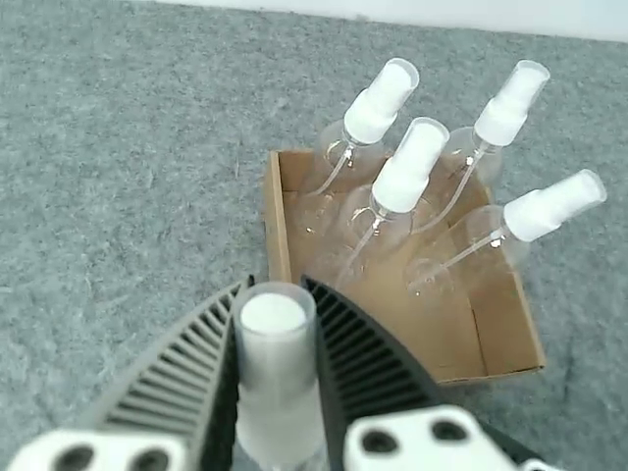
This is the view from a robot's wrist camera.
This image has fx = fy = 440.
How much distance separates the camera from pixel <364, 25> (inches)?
19.7 inches, roughly.

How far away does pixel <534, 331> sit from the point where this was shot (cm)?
Estimated at 31.3 centimeters.

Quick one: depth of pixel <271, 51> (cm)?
The depth is 45.8 centimeters.

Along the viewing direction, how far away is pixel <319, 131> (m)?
That's 0.415 meters.

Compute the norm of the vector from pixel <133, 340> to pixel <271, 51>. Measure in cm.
That's roughly 31.6 centimeters.

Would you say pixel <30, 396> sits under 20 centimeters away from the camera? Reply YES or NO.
NO

